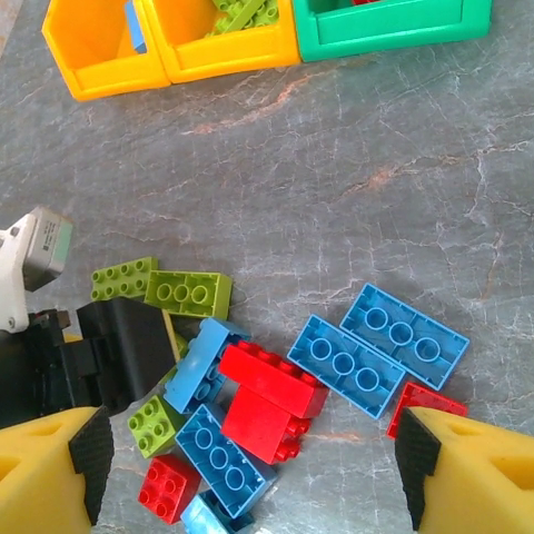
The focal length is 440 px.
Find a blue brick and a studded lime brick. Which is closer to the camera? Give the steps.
Blue brick: pixel (418, 344), depth ~ 24.0 cm
Studded lime brick: pixel (154, 425), depth ~ 29.9 cm
Compare the depths: 24.0 < 29.9
Closer: blue brick
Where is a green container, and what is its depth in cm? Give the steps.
Position in the image: (334, 28)
Edges: (297, 30), (487, 30)
Apparent span = 487 - 297 = 190 px
Real span ~ 12.0 cm
Distance = focal length * real span / apparent span = 440 * 12.0 / 190 = 27.8 cm
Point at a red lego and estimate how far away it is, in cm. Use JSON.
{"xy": [171, 483], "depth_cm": 28.6}
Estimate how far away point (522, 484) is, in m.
0.070
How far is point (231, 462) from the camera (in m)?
0.271
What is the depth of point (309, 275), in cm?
30.1
